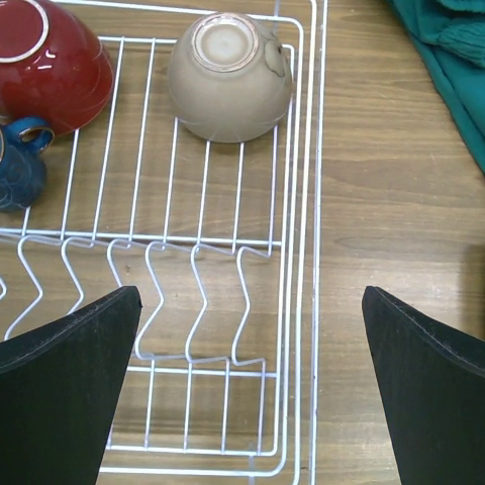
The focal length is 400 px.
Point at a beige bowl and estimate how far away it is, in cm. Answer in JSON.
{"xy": [229, 75], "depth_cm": 30.1}
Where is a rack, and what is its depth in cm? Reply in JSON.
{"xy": [209, 236], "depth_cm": 36.4}
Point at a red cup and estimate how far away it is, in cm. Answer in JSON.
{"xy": [36, 63], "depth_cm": 30.1}
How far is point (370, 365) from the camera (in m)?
0.35
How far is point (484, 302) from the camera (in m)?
0.37
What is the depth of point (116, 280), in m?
0.35
